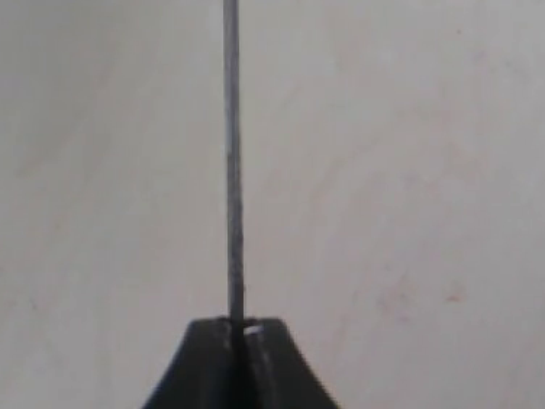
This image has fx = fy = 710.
**Question:** Tell me how far into the scene the spot at (x=437, y=280) sits, measured from the camera. Answer in a sentence.
**Answer:** The photo places the spot at (x=437, y=280) at a depth of 180 mm.

**Question:** How far off is the spot at (x=176, y=131) from whoever took this picture? Answer in a sentence.
**Answer:** The spot at (x=176, y=131) sits 187 mm from the camera.

**Question:** Say whether the spot at (x=525, y=331) is located less than 80 mm from the camera that shot this. Return a boolean.
**Answer:** False

**Question:** Estimate the distance between the camera and the spot at (x=412, y=94). Answer in a sentence.
**Answer:** Relative to the camera, the spot at (x=412, y=94) sits at a depth of 171 mm.

**Question:** Need depth of the spot at (x=92, y=54) from the camera. Answer in a sentence.
**Answer:** Along the camera's viewing axis, the spot at (x=92, y=54) is 187 mm out.

**Question:** I need to know: is the spot at (x=65, y=279) over 100 mm from the camera? Return a boolean.
**Answer:** True

